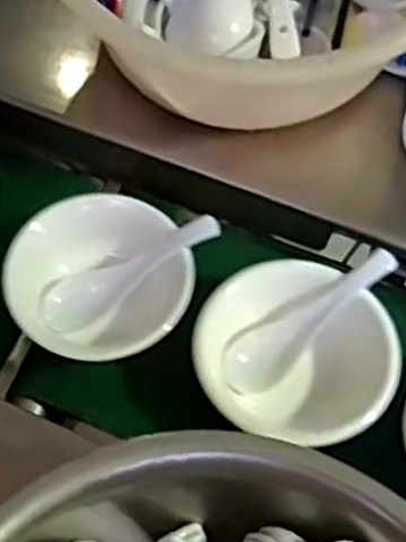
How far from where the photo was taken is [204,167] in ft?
1.85

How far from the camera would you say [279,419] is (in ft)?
1.51

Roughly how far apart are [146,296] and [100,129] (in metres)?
0.13

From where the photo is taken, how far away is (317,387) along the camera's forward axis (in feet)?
1.56

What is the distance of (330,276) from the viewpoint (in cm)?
48.3

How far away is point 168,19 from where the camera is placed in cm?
53.2

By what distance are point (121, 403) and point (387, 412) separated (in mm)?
158

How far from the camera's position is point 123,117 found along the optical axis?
0.55 metres

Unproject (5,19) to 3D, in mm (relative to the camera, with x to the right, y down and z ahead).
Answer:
(-175, -216, 720)

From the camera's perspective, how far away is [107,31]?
1.649 feet

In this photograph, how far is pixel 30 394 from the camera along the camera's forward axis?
47.9 cm

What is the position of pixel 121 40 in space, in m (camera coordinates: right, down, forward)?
(-0.051, -0.138, 0.504)

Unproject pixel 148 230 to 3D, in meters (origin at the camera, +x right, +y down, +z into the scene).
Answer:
(-0.034, -0.023, 0.488)

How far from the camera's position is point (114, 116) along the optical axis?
0.55 meters

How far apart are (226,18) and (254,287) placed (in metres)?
0.17

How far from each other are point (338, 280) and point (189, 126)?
15.5cm
